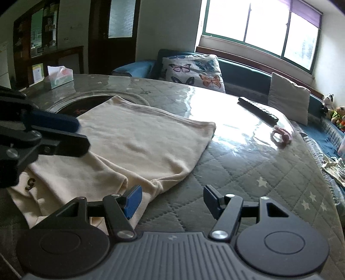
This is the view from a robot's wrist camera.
Please tell me whether the round table at (248, 163) or the point at (109, 187) is farther from the camera. Reply in plain English.
Answer:
As for the round table at (248, 163) and the point at (109, 187), the farther away is the round table at (248, 163).
Which is at less depth: the tissue box at (58, 78) or the butterfly cushion at (194, 71)? Reply in plain English.
Answer:
For the tissue box at (58, 78) versus the butterfly cushion at (194, 71), closer to the camera is the tissue box.
If I'm looking through this camera, how far away is the black remote at (257, 109)? Reply in plain English.
Answer:
The photo places the black remote at (257, 109) at a depth of 47.1 centimetres.
Find the depth of the cream shirt at (138, 140). Reply in plain English.
Answer:
The camera depth at the cream shirt at (138, 140) is 27.6 centimetres.
What distance separates the tissue box at (58, 78) from the black remote at (257, 109)? Reply in plain English.
Answer:
The direct distance between the tissue box at (58, 78) and the black remote at (257, 109) works out to 76.7 centimetres.
Quick one: depth of the point at (290, 115)? Reply in plain English.
Answer:
The distance from the camera to the point at (290, 115) is 144.8 centimetres.
Which has the larger distance to the camera, the point at (95, 53) or the point at (189, 202)? Reply in plain English.
Answer:
Of the point at (95, 53) and the point at (189, 202), the one sitting further away is the point at (95, 53).
Find the depth of the point at (120, 30). Reply in plain English.
Answer:
The photo places the point at (120, 30) at a depth of 195.8 centimetres.
